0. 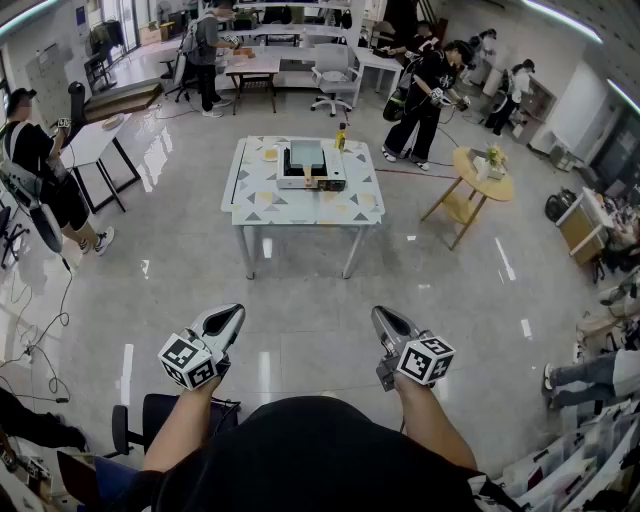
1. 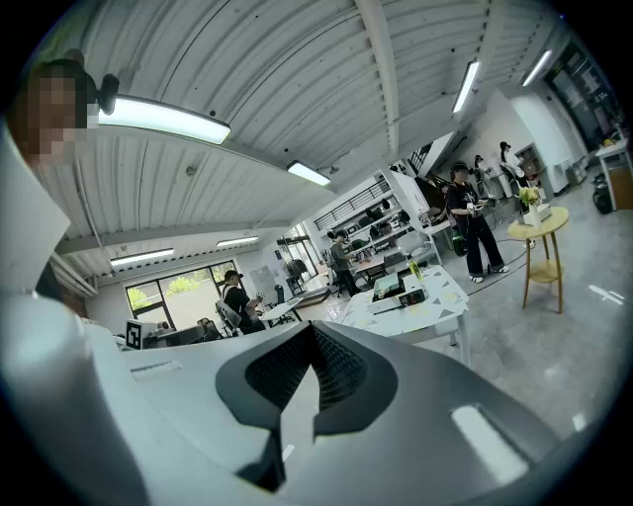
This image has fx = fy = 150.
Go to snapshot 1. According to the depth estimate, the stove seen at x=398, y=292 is 0.8 meters from the camera.
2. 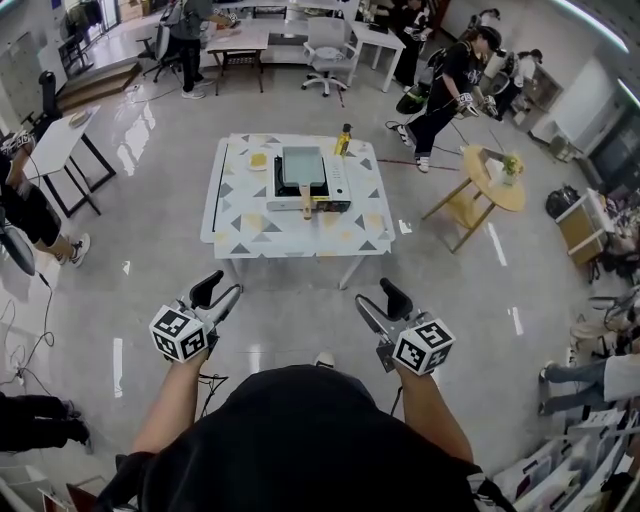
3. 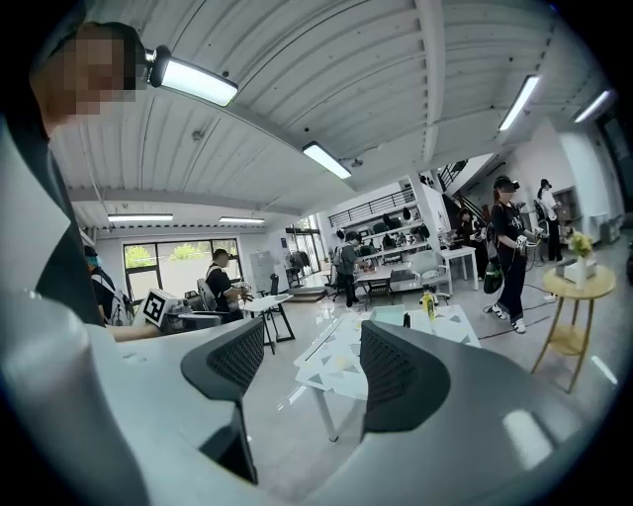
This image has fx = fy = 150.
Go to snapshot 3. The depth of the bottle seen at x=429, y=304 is 0.6 meters.
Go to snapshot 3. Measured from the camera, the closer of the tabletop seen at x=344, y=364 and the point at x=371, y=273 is the tabletop seen at x=344, y=364.
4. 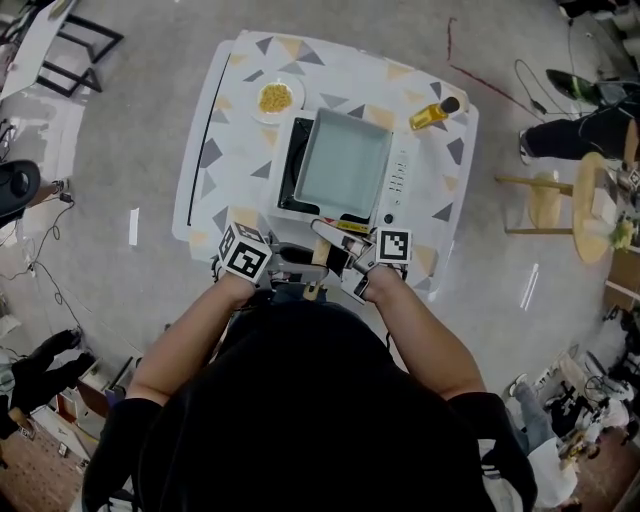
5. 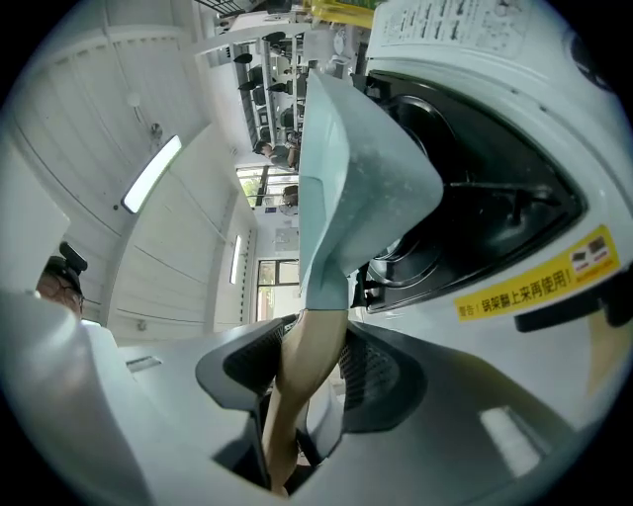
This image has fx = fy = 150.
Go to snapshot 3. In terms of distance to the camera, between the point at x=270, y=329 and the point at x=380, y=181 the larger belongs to the point at x=380, y=181.
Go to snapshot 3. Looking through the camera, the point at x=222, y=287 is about 1.6 meters away.
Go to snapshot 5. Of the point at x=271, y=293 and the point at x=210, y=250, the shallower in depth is the point at x=210, y=250.
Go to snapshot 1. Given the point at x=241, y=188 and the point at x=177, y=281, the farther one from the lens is the point at x=177, y=281.
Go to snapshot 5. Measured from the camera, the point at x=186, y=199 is 2.0 meters away.
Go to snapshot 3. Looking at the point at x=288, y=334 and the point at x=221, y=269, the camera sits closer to the point at x=221, y=269.
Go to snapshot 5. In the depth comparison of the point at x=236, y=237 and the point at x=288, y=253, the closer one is the point at x=236, y=237.
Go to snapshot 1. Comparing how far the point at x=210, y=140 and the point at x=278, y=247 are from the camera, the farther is the point at x=278, y=247.
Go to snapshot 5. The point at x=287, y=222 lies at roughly 5.1 meters from the camera.
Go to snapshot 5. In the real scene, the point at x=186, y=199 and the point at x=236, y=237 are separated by 1.6 meters, point to point.
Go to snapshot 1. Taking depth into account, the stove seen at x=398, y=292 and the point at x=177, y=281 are 5.3 meters apart.
